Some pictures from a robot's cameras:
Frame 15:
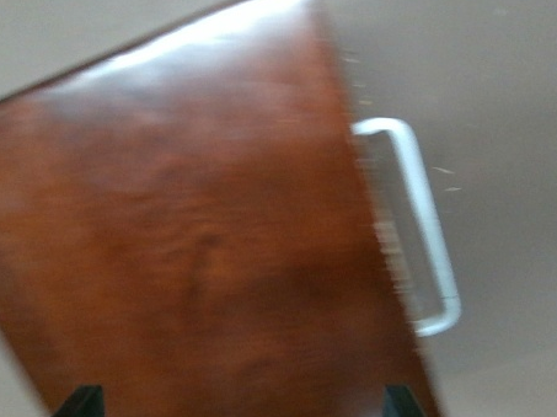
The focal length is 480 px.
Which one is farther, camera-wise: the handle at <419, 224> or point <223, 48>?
The handle at <419, 224>.
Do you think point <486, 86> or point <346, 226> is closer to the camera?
Point <346, 226>.
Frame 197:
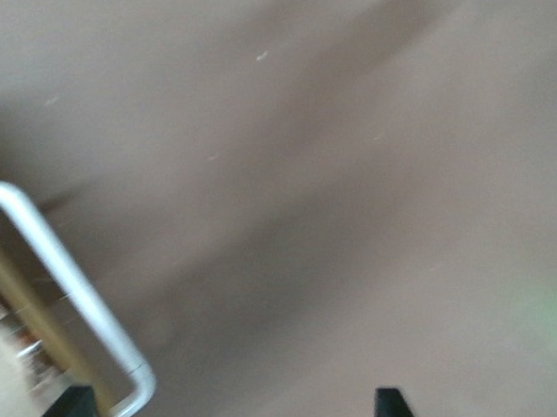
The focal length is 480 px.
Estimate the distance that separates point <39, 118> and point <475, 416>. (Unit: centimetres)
61.8 cm.
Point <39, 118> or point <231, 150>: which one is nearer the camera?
Point <39, 118>.
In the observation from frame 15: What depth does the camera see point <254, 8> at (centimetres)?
24.9 cm.
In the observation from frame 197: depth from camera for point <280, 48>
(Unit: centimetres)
46.0 cm.
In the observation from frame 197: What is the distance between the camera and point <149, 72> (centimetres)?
42.0 cm.
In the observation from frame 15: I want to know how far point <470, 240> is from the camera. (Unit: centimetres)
50.0 cm.
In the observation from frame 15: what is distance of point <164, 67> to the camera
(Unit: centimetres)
25.6 cm.
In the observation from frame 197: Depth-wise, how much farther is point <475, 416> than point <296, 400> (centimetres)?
10.2 cm.
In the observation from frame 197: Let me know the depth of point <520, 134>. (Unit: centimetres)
58.1 cm.
